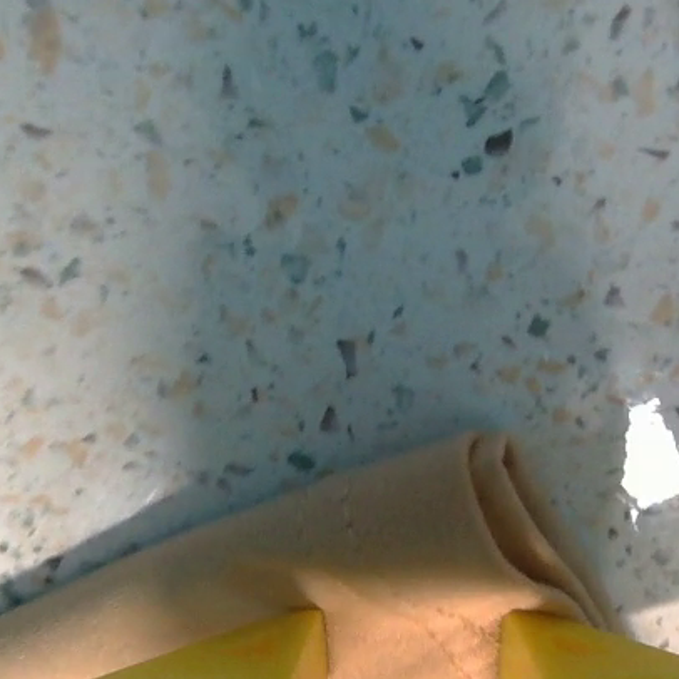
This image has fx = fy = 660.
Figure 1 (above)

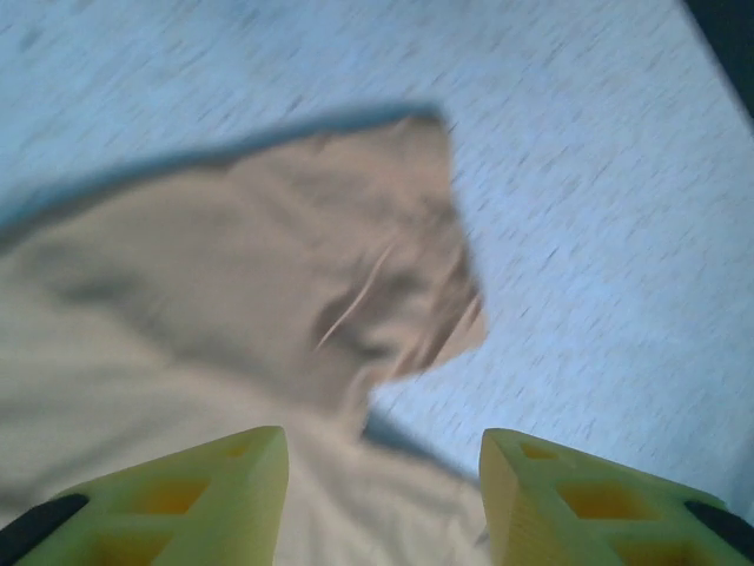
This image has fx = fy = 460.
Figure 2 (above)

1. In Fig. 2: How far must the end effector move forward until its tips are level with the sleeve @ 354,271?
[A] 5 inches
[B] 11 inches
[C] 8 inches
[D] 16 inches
[A] 5 inches
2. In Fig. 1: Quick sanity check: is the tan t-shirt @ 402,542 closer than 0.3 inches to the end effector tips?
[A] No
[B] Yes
[A] No
